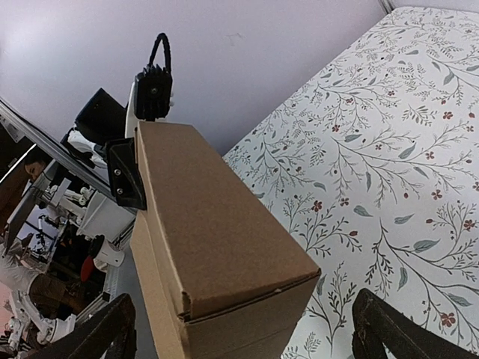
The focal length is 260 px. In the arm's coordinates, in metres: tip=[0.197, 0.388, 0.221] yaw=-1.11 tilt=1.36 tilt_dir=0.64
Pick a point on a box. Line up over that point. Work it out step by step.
Box: pixel (228, 282)
Going straight down, the gripper lands at: (243, 309)
Gap right in the image: about 0.015 m (measured in the arm's xy plane; from this camera angle, the point appears left of the landing spot)
Gap up in the image: about -0.002 m
Image right, in the arm's axes = (cos(yaw), sin(yaw)) = (cos(-1.11), sin(-1.11)) = (0.445, -0.896)
Image up, in the arm's axes = (-sin(yaw), cos(yaw)) = (0.896, 0.445)
Move = gap right * image right + gap up * image up = 0.015 * (0.445, -0.896) + (-0.002) * (0.896, 0.445) = (0.005, -0.014) m
Target = tip + move = (0.197, 0.388) + (0.005, -0.014) = (0.202, 0.374) m
Length of the move = sqrt(0.005^2 + (-0.014)^2) = 0.015 m
Lined up to begin with (within 0.02 m)? 0.015 < 0.02, so yes
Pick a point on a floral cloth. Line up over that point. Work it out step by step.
Floral cloth: pixel (363, 164)
Going straight down, the gripper lands at: (243, 309)
Gap right in the image: about 0.068 m
Gap up in the image: about 0.245 m
Image right, in the arm's axes = (cos(yaw), sin(yaw)) = (cos(-1.11), sin(-1.11)) = (0.445, -0.896)
Image up, in the arm's axes = (-sin(yaw), cos(yaw)) = (0.896, 0.445)
Move = gap right * image right + gap up * image up = 0.068 * (0.445, -0.896) + 0.245 * (0.896, 0.445) = (0.250, 0.048) m
Target = tip + move = (0.197, 0.388) + (0.250, 0.048) = (0.447, 0.436) m
Length of the move = sqrt(0.250^2 + 0.048^2) = 0.255 m
Lined up to begin with (within 0.02 m)? 0.255 >= 0.02, so no
